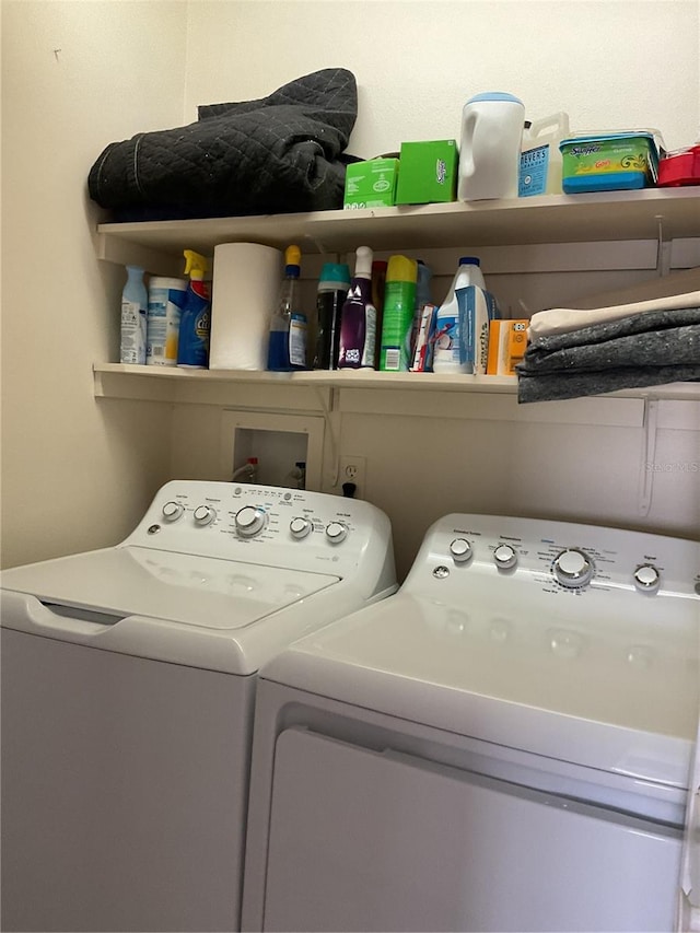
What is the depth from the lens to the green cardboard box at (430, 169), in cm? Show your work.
Edges: (426, 140), (426, 204)
True size across the line of sight ≈ 11.6 cm
Apparent size = 204 - 140 = 64 px
Focal length ≈ 730 px
Depth = focal length · true size / apparent size = 730 · 11.6 / 64 = 132.3 cm
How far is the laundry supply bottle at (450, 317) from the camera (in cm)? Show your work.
Edges: (474, 256), (439, 373)
True size across the line of sight ≈ 22.6 cm
Apparent size = √((474 - 439)² + (373 - 256)²) = 122 px
Depth = focal length · true size / apparent size = 730 · 22.6 / 122 = 135.2 cm
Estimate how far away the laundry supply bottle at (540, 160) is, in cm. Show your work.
Edges: (549, 116), (540, 196)
True size across the line of sight ≈ 14.3 cm
Apparent size = √((549 - 540)² + (196 - 116)²) = 81 px
Depth = focal length · true size / apparent size = 730 · 14.3 / 81 = 128.9 cm
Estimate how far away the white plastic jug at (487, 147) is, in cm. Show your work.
Edges: (495, 91), (486, 201)
True size across the line of sight ≈ 18.8 cm
Apparent size = √((495 - 486)² + (201 - 91)²) = 110 px
Depth = focal length · true size / apparent size = 730 · 18.8 / 110 = 124.8 cm
